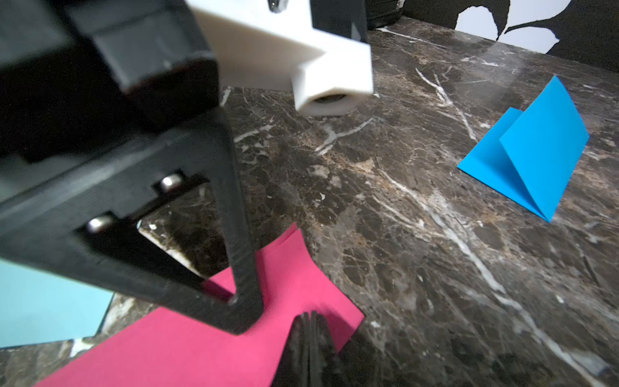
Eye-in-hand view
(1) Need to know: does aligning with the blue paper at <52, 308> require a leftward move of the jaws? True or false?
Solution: true
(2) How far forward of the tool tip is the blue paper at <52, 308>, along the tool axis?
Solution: Roughly 7 mm ahead of the tips.
